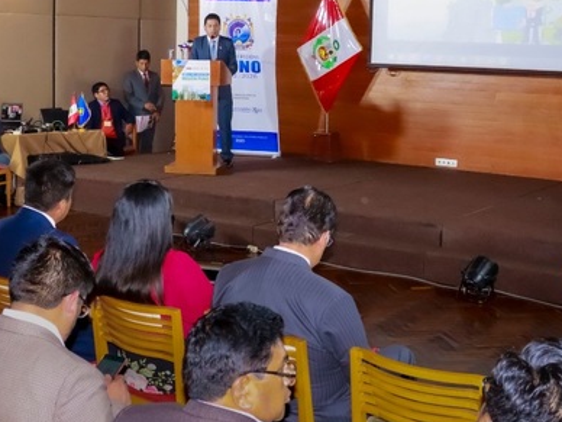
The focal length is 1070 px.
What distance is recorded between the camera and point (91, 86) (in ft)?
38.0

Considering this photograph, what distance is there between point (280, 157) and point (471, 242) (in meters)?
3.97

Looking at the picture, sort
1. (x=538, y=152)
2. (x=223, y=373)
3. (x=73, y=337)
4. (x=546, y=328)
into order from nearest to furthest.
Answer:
(x=223, y=373), (x=73, y=337), (x=546, y=328), (x=538, y=152)

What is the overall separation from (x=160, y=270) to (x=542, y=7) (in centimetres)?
644

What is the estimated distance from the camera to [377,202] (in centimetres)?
817

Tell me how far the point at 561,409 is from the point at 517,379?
0.27ft

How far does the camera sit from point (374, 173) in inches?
385

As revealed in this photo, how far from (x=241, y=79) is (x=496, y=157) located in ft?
8.83

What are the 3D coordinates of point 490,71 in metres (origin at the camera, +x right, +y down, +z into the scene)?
(1.92, -1.28, 9.77)

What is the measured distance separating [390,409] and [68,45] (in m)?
9.02

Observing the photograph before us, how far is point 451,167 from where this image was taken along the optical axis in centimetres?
1025

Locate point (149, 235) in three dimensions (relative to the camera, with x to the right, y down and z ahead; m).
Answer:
(-0.46, 0.09, 3.73)

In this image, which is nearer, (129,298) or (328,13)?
(129,298)

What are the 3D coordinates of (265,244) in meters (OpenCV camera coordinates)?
(-0.11, 0.25, 7.98)

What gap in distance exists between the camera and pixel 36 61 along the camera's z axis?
431 inches

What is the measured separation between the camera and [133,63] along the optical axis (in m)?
12.1

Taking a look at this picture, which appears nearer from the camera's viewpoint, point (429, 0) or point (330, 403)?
point (330, 403)

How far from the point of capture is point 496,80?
32.2 ft

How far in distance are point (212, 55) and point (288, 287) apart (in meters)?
6.49

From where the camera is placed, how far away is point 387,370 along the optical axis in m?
2.89

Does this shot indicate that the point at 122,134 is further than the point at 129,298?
Yes

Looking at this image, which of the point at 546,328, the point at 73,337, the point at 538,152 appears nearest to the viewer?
the point at 73,337

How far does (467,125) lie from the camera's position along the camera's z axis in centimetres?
1006
